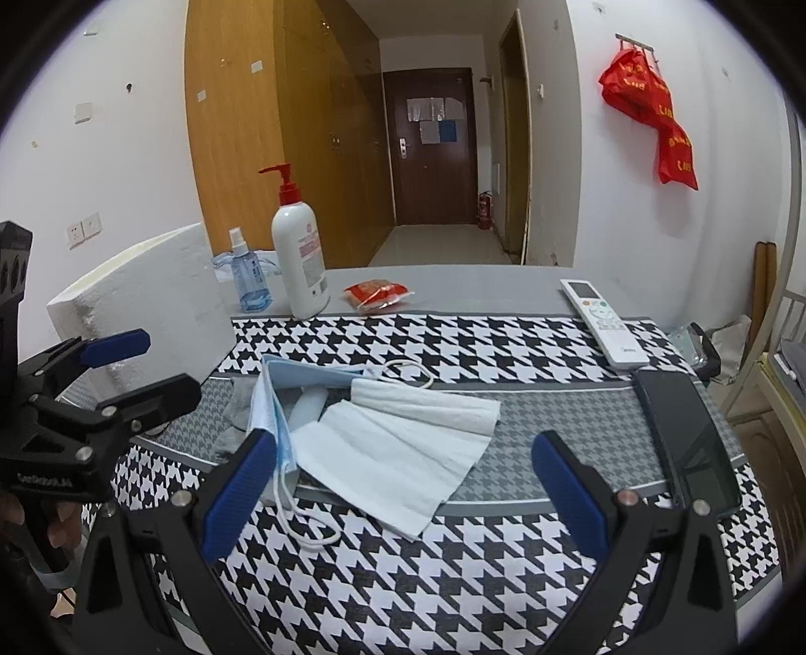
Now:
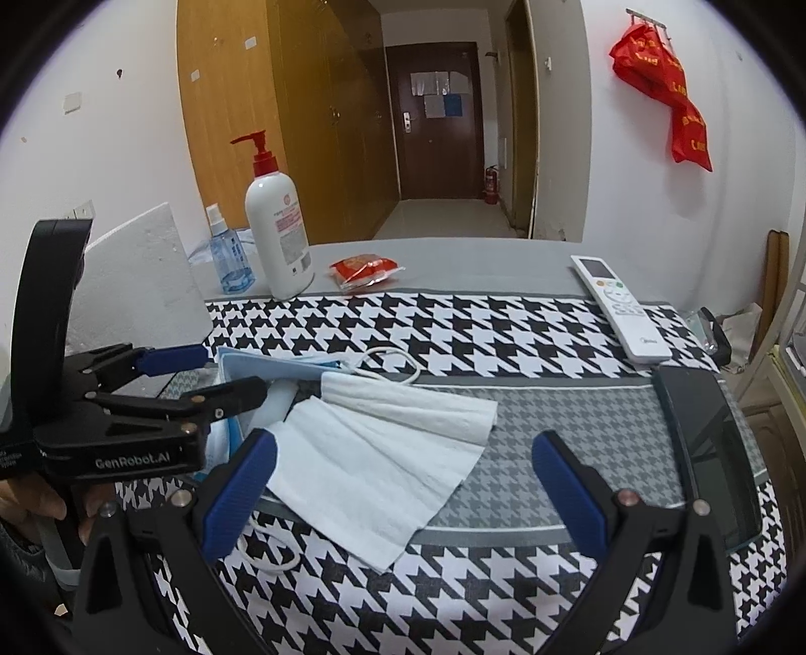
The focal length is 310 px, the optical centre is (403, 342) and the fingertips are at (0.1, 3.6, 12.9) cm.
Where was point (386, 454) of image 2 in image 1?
[411, 444]
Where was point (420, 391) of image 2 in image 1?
[438, 393]
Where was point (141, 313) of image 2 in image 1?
[175, 324]
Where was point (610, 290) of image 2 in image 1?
[595, 309]
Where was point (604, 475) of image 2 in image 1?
[594, 462]
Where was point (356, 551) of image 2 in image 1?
[391, 524]
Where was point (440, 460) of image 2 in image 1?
[456, 449]
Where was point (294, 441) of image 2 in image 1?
[330, 437]
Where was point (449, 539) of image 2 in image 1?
[467, 511]
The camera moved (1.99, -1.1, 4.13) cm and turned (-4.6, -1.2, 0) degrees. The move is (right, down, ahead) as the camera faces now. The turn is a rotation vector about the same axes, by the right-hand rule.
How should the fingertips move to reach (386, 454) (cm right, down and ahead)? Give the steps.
Match in image 1: (411, 444)
Lens distortion: small
With the camera's turn undone = (411, 444) rotated by (4.6, 1.2, 0) degrees = (417, 417)
Shift in y = 417 − 454 = -37 px
Pixels from centre = 417 − 342 = 75 px
Depth = (focal length × move down − pixels from centre × move ahead) ÷ shift = (310 × (-1.1) − 75 × 4.13) ÷ (-37) = (-341 − 309.75) ÷ (-37) = -650.75 ÷ (-37) = 17.6 cm
Right of the camera ≈ -1.0 cm
Down from the camera ≈ 6.6 cm
Offset = (right, down, depth) − fingertips = (-1.0, 6.6, 17.6) − (0.1, 3.6, 12.9) = (-1.1, 3.0, 4.7) cm
Would closing now pinch that exact spot? no
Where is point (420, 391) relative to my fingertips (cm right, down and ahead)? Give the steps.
Match in image 1: (438, 393)
Lens distortion: small
With the camera's turn undone = (438, 393) rotated by (4.6, 1.2, 0) degrees = (444, 368)
Shift in x = 444 − 420 = 24 px
Pixels from centre = 444 − 403 = 41 px
Depth = (focal length × move right − pixels from centre × move ahead) ÷ shift = (310 × 1.99 − 41 × 4.13) ÷ 24 = (616.9 − 169.33) ÷ 24 = 447.57 ÷ 24 = 18.6 cm
Right of the camera = (x − centre x) × depth ÷ focal length = (420 − 403) × 18.6 ÷ 310 = 1.0 cm
Down from the camera = (y − centre y) × depth ÷ focal length = (391 − 342) × 18.6 ÷ 310 = 2.9 cm
Offset = (right, down, depth) − fingertips = (1.0, 2.9, 18.6) − (0.1, 3.6, 12.9) = (0.9, -0.7, 5.7) cm
Would closing now pinch that exact spot? no
